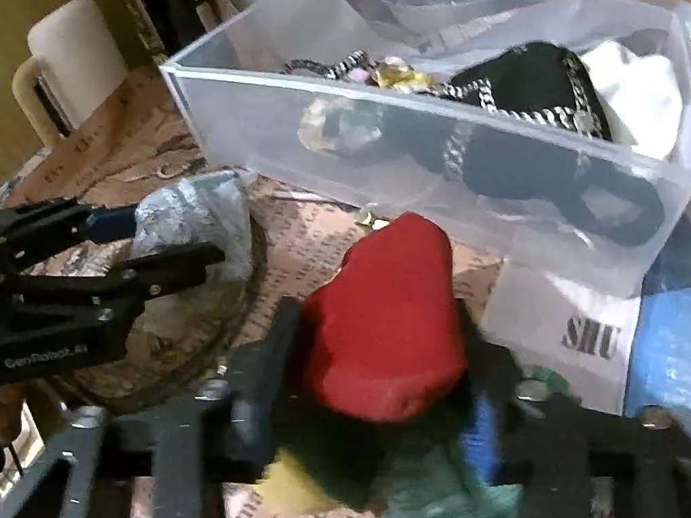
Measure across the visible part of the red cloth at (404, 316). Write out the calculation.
Physical size ≈ 3.7 cm
Opposite edges: (311, 329), (456, 310)
Apparent size = √((456 - 311)² + (329 - 310)²) = 146 px
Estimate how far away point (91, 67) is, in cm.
32.0
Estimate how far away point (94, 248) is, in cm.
22.5
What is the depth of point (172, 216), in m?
0.182
